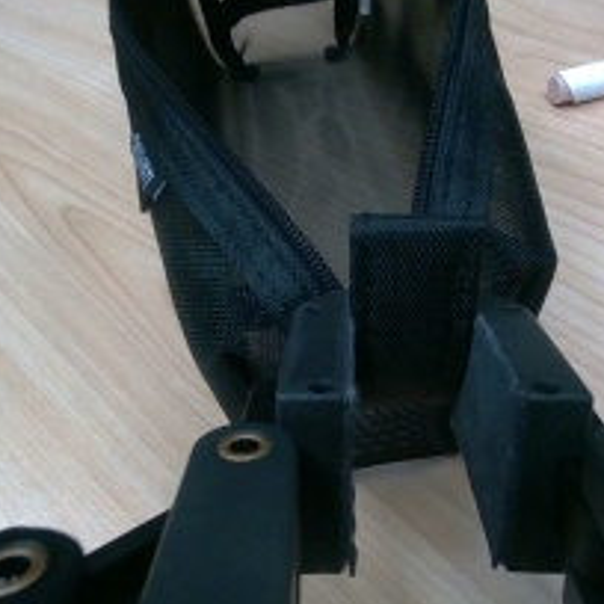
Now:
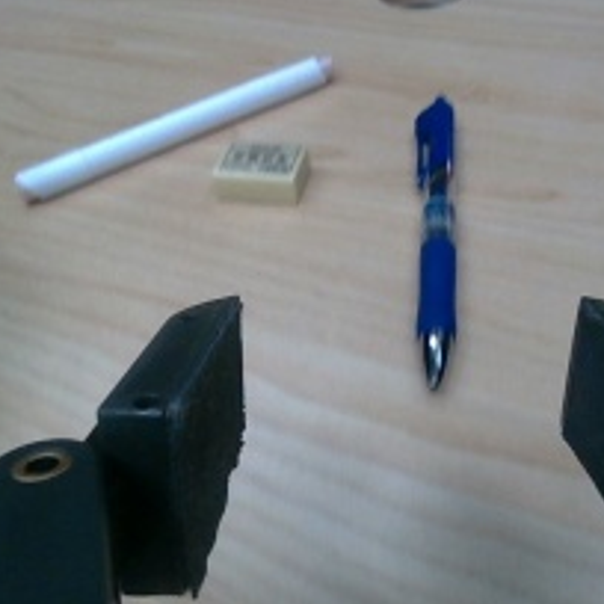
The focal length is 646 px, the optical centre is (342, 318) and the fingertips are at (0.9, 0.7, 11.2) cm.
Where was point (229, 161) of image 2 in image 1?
out of view
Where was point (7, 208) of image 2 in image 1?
[533, 105]
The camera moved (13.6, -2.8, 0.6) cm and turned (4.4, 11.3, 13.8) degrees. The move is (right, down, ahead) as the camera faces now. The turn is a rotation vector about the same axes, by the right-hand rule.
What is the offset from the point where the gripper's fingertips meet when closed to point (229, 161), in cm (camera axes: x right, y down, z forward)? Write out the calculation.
Match in image 1: out of view, so can't triangulate
Depth: about 24.0 cm
Right of the camera = (x - centre x) * depth / focal length = (229 - 342) * 24.0 / 646 = -4.2 cm
Down from the camera = (y - centre y) * depth / focal length = (161 - 318) * 24.0 / 646 = -5.8 cm
From the fingertips = (right, down, depth) - fingertips = (-4.2, -5.8, 24.0) - (0.9, 0.7, 11.2) = (-5.1, -6.5, 12.8) cm
Between the fingers? no
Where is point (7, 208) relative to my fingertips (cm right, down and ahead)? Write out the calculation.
Match in image 1: (533, 105)
Lens distortion: small
Corrected for the turn = (533, 105) rotated by (-4.4, -11.3, -13.8) degrees = (352, 142)
Parallax in x = 352 - 7 = 345 px
Pixels from centre = 352 - 342 = 10 px
Depth = (focal length * move right - pixels from centre * move ahead) / parallax = (646 * 13.6 - 10 * 0.6) / 345 = (8785.6 - 6) / 345 = 8779.6 / 345 = 25.4 cm
Right of the camera = (x - centre x) * depth / focal length = (7 - 342) * 25.4 / 646 = -13.2 cm
Down from the camera = (y - centre y) * depth / focal length = (208 - 318) * 25.4 / 646 = -4.3 cm
From the fingertips = (right, down, depth) - fingertips = (-13.2, -4.3, 25.4) - (0.9, 0.7, 11.2) = (-14.1, -5.0, 14.2) cm
Between the fingers? no
